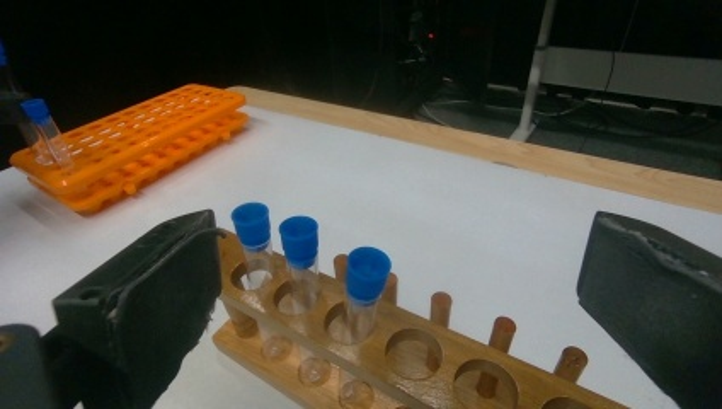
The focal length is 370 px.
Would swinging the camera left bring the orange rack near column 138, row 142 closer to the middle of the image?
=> yes
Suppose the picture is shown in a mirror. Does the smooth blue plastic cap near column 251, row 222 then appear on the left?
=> no
